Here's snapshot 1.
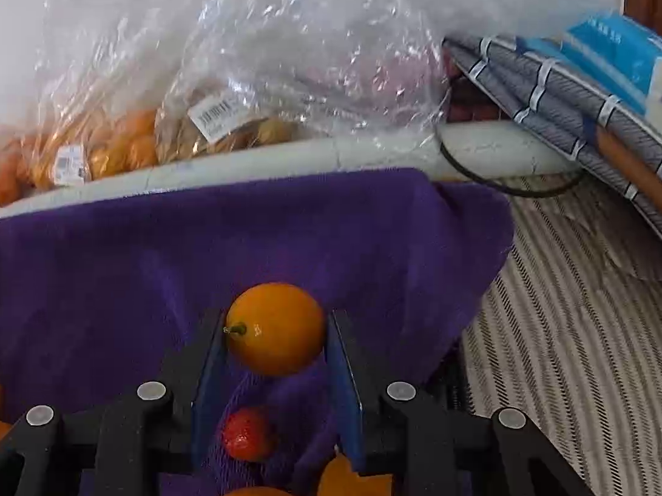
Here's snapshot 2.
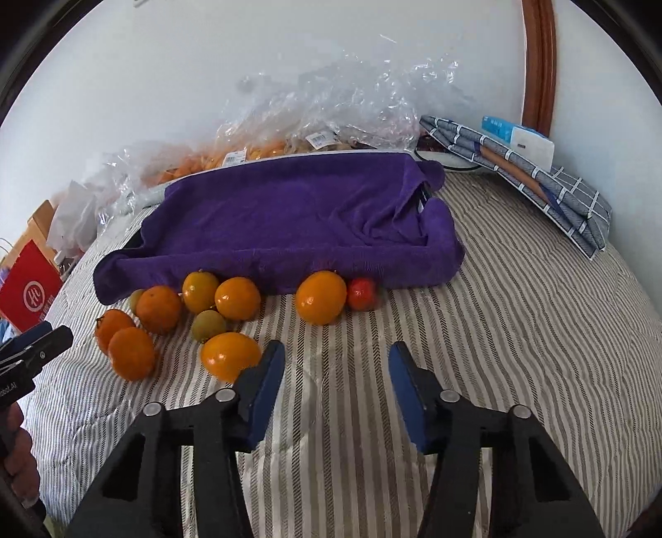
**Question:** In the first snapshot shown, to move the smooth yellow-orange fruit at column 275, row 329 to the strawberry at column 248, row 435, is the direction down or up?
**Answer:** Down

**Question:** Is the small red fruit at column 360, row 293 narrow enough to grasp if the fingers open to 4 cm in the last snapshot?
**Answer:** Yes

